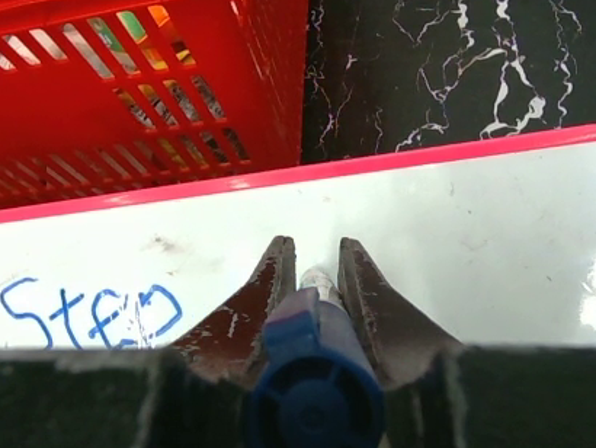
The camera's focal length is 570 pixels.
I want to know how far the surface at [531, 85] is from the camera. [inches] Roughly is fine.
16 in.
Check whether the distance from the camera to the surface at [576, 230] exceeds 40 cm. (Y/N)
N.
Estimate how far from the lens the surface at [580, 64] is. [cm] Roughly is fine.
41 cm.
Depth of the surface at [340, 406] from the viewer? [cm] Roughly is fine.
7 cm.
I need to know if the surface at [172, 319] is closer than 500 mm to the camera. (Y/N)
Y.
